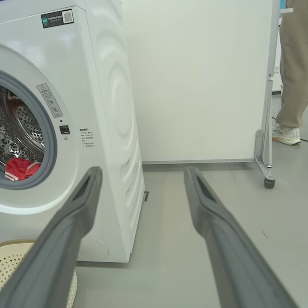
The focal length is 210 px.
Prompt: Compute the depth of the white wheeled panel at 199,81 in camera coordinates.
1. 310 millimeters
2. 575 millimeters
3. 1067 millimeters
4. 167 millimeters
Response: 3

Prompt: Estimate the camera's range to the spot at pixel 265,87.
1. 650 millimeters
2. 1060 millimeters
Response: 2

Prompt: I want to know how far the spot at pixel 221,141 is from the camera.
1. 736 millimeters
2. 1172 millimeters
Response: 2

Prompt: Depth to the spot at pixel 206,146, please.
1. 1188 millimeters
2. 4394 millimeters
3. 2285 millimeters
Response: 1

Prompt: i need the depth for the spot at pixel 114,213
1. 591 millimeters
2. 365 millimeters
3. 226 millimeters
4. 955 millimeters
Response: 1

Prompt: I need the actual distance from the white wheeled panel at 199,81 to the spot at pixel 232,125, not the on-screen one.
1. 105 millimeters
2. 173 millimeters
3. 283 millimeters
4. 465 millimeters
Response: 3

